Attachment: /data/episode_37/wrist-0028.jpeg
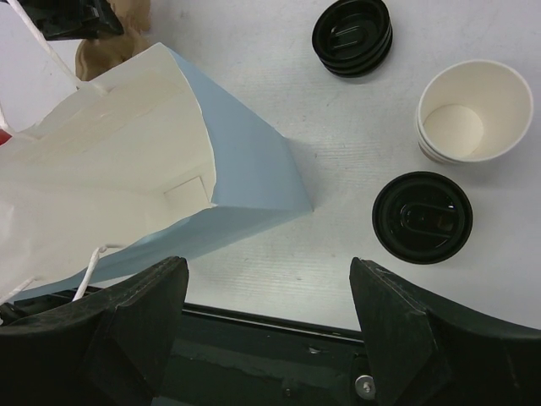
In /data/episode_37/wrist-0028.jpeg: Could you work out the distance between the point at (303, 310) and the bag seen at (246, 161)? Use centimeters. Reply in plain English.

approx 27.1 cm

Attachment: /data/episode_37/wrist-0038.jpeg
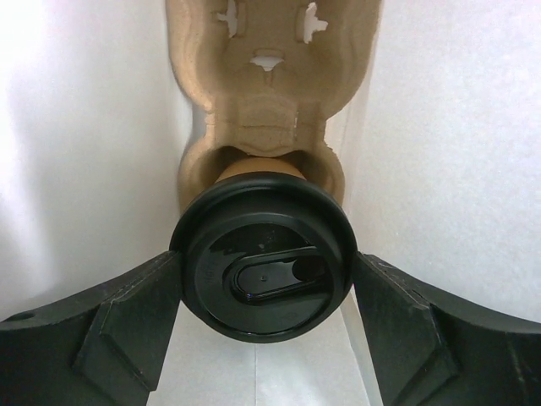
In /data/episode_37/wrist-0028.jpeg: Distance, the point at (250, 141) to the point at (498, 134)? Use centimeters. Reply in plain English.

It's about 23.9 cm.

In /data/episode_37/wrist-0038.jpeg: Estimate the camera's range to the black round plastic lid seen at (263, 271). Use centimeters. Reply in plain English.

Its depth is about 14.2 cm.

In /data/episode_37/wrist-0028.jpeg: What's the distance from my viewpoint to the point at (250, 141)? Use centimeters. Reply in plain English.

Looks like 27.5 cm.

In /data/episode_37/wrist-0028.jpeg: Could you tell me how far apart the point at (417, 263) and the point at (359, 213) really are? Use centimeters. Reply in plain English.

12.2 cm

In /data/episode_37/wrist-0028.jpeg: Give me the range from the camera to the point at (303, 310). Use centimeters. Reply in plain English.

It's 44.7 cm away.

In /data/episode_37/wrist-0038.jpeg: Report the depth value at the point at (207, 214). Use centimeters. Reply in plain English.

13.7 cm from the camera.

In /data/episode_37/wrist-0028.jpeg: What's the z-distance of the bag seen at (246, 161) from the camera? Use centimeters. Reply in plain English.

The depth is 25.0 cm.

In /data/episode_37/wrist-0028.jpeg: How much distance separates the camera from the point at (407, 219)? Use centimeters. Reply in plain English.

About 31.0 cm.

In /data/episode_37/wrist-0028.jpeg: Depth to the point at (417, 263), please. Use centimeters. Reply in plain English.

Somewhere near 31.4 cm.

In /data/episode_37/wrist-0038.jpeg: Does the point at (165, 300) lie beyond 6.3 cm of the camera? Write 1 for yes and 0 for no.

1

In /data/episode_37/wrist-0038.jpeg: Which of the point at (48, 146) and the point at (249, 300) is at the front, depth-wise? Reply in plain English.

The point at (249, 300) is nearer the lens.

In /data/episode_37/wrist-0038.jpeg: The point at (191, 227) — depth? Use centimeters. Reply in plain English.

The point at (191, 227) sits about 13.9 cm away.

